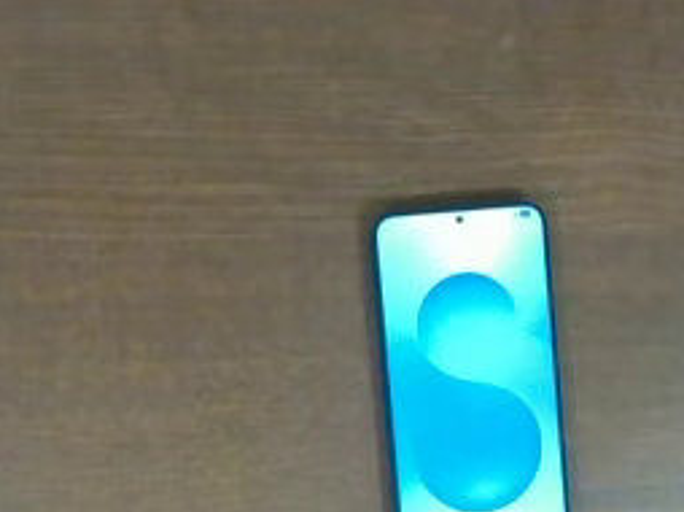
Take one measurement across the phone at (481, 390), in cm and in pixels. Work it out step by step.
True size ~ 7.5 cm
Edges: (385, 398), (557, 385)
Size in pixels = sqrt((557 - 385)**2 + (398 - 385)**2) = 172 px
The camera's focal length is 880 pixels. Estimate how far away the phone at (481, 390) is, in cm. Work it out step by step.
Depth = focal length * true size / size in pixels = 880 * 7.5 / 172 = 38.4 cm
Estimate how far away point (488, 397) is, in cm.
37.6
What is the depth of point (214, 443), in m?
0.373
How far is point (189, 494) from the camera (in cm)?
37.2
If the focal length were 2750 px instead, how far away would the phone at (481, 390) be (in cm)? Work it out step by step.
Depth = focal length * true size / size in pixels = 2750 * 7.5 / 172 = 119.9 cm
